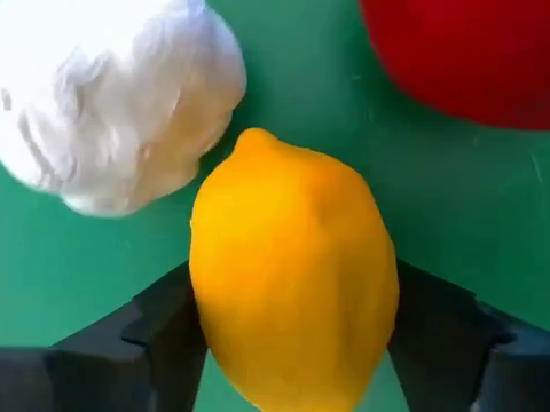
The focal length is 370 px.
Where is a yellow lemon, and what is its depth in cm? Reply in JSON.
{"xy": [295, 274], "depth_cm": 7.3}
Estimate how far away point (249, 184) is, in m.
0.079
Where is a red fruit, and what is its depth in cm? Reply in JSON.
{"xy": [513, 63], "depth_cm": 6.0}
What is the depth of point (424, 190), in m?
0.111
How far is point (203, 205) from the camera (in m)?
0.083
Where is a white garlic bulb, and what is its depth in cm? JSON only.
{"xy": [111, 74], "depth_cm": 7.2}
